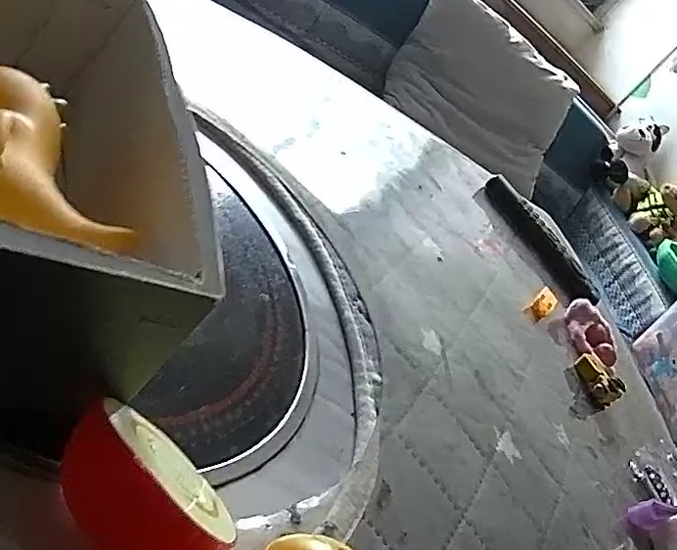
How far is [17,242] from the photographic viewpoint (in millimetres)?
144

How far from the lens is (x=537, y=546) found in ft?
1.151

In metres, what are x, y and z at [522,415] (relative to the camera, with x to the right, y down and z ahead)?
(0.116, 0.082, 0.436)

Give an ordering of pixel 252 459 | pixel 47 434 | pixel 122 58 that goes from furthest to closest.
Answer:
pixel 122 58, pixel 252 459, pixel 47 434

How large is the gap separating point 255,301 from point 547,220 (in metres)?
0.573

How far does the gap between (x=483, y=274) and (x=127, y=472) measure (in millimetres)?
419

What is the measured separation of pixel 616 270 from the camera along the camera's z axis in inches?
88.13

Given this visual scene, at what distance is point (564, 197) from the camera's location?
242.7cm

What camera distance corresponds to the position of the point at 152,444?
0.183m

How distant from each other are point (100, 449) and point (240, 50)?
41.9 cm

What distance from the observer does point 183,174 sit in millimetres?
211

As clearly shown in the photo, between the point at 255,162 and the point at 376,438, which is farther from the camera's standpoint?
the point at 255,162

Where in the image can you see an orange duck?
(9, 151)

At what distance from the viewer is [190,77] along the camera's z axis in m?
0.438

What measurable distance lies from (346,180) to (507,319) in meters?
0.154

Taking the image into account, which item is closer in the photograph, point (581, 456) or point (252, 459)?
point (252, 459)

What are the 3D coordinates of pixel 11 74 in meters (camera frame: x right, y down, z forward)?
(-0.105, -0.071, 0.221)

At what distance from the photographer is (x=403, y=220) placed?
506mm
